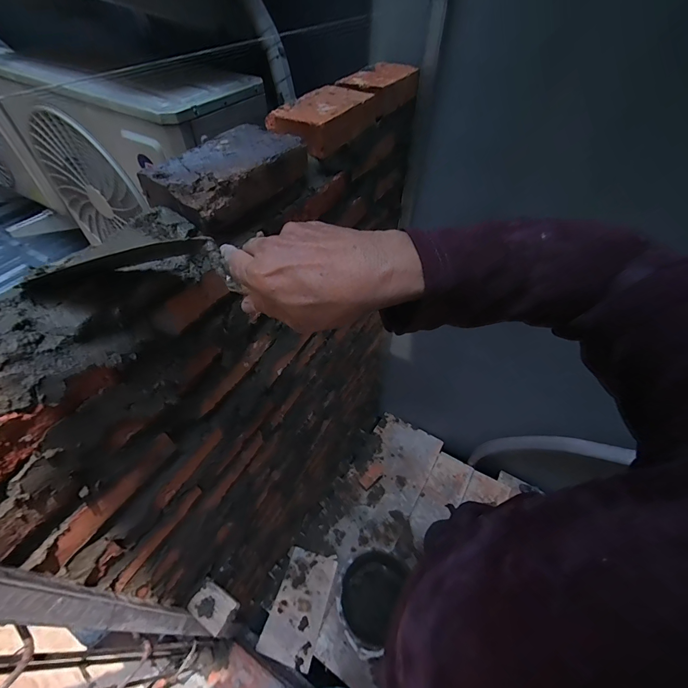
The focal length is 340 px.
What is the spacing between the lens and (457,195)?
625 millimetres

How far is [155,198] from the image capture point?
1.220ft

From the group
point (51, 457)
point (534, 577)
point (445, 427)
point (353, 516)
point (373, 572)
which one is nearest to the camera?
point (534, 577)

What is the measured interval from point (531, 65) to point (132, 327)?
550mm

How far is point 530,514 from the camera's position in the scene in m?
0.294

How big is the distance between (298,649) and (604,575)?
3.960ft

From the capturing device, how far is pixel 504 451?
1374 millimetres

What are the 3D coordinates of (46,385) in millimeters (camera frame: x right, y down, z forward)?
(-234, 33, 267)

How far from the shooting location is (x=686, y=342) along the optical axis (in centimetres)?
23.1

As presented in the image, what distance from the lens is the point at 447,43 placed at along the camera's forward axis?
592 millimetres

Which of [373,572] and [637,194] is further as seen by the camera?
[373,572]

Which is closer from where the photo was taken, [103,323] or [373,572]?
[103,323]

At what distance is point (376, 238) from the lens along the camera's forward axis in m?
0.233

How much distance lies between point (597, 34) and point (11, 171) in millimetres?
1715

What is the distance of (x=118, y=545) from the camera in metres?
0.419

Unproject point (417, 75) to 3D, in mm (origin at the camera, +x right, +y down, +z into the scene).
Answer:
(140, -511, 647)

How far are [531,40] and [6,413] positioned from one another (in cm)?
66.0

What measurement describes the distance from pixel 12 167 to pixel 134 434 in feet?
4.702

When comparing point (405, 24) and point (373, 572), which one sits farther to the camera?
point (373, 572)

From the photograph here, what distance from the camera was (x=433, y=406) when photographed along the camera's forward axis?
1.474m

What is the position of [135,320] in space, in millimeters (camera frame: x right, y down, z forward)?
(-197, -22, 322)

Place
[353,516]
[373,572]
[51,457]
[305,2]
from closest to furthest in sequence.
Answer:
1. [51,457]
2. [305,2]
3. [373,572]
4. [353,516]

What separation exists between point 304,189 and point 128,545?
526 mm
